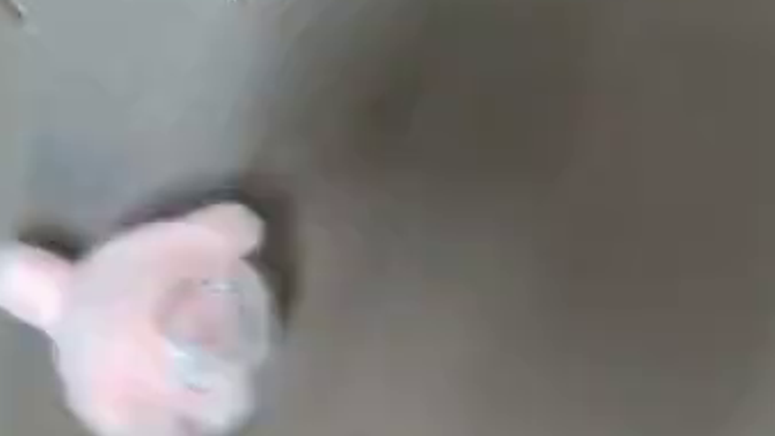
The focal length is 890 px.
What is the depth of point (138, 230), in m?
0.303
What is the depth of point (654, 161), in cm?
36.2
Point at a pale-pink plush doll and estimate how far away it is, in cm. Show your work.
Position in the image: (161, 322)
Endpoints: (65, 388), (247, 260)
Span in pixels = √((247 − 65)² + (388 − 260)²) = 223 px
Physical span ≈ 7.2 cm
Distance from the camera = focal length × physical span / span in pixels = 890 × 7.2 / 223 = 28.7 cm
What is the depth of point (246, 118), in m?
0.328
